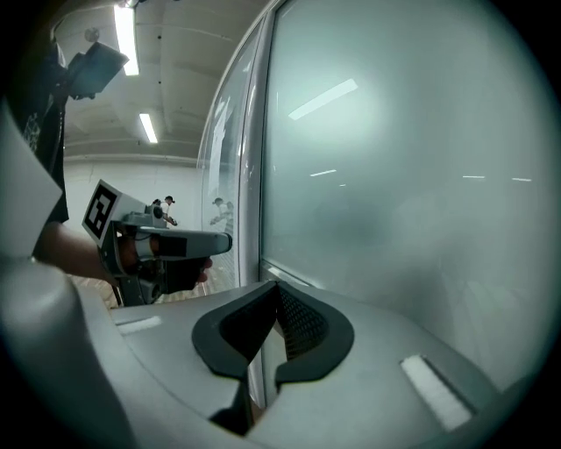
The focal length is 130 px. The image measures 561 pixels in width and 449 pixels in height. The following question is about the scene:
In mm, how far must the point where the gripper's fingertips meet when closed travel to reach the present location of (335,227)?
100

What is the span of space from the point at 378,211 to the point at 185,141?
15.897 ft

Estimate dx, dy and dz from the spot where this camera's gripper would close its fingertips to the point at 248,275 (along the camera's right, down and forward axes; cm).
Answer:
(-6.4, 6.8, 15.7)

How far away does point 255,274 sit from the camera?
10.65 inches

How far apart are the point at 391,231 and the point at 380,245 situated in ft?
0.059

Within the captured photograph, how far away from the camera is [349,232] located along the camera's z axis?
143mm

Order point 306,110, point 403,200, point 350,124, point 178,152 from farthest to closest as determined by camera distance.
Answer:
point 178,152 → point 306,110 → point 350,124 → point 403,200

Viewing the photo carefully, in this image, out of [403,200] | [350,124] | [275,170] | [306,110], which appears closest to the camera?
[403,200]

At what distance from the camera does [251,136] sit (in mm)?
253

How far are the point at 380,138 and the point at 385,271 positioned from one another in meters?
0.138

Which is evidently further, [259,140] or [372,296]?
[259,140]

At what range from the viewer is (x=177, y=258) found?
145 millimetres

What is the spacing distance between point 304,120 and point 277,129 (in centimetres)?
7.9

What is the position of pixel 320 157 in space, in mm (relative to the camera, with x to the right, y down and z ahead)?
(54, -87, 171)

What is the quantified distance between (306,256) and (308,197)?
90 millimetres

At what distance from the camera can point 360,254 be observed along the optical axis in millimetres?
132

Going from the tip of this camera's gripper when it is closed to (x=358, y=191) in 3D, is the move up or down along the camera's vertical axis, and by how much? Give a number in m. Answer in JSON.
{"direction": "up", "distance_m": 0.084}

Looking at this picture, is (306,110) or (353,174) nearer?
(353,174)

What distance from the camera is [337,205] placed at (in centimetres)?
15.6

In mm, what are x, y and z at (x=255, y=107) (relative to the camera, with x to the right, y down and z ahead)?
(-61, -261, 250)

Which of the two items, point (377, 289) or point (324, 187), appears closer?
point (377, 289)

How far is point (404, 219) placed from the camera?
0.317 feet

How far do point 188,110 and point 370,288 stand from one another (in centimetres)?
391.1

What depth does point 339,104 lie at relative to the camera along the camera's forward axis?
0.137 metres

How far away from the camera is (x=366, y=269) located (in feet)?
0.413

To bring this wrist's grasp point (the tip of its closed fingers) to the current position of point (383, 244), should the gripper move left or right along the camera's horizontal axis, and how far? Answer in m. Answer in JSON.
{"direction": "right", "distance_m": 0.110}

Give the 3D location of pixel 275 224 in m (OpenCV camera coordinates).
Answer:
(-0.012, 0.010, 0.257)
